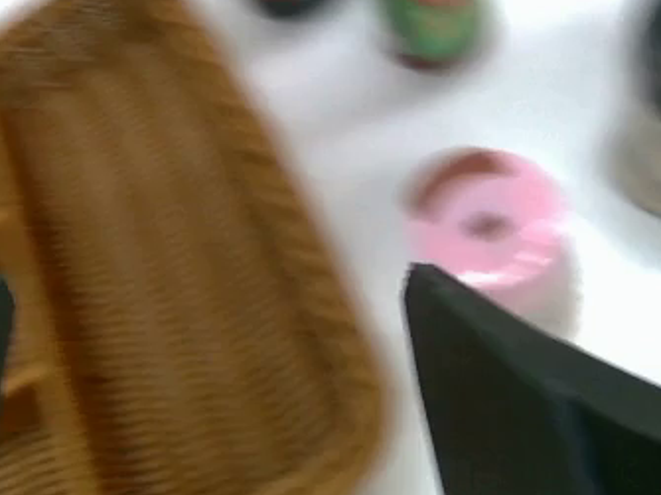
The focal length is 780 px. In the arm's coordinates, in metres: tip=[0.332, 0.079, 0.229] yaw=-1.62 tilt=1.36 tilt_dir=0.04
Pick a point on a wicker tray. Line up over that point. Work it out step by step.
Wicker tray: at (192, 411)
Where the gripper would land: (386, 416)
Gap right in the picture ≈ -0.095 m
Gap up in the picture ≈ 0.017 m
Picture right, in the arm's axes = (cos(yaw), sin(yaw)) = (cos(-1.62), sin(-1.62)) = (-0.049, -0.999)
Picture up, in the arm's axes = (-sin(yaw), cos(yaw)) = (0.999, -0.049)
Move = gap right * picture right + gap up * picture up = -0.095 * (-0.049, -0.999) + 0.017 * (0.999, -0.049) = (0.022, 0.094) m
New position = tip + move = (0.332, 0.079) + (0.022, 0.094) = (0.354, 0.173) m
Length of the move = sqrt(0.022^2 + 0.094^2) = 0.097 m
Lined up before the move (within 0.02 m)? 0.097 >= 0.02, so no
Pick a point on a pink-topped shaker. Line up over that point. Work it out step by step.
Pink-topped shaker: at (486, 208)
Where the gripper would land: (386, 416)
Gap right in the picture ≈ 0.048 m
Gap up in the picture ≈ 0.047 m
Picture right, in the arm's axes = (cos(yaw), sin(yaw)) = (cos(-1.62), sin(-1.62)) = (-0.049, -0.999)
Picture up, in the arm's axes = (-sin(yaw), cos(yaw)) = (0.999, -0.049)
Move = gap right * picture right + gap up * picture up = 0.048 * (-0.049, -0.999) + 0.047 * (0.999, -0.049) = (0.045, -0.050) m
New position = tip + move = (0.332, 0.079) + (0.045, -0.050) = (0.377, 0.029) m
Length of the move = sqrt(0.045^2 + (-0.050)^2) = 0.067 m
Lined up before the move (within 0.02 m)? 0.067 >= 0.02, so no
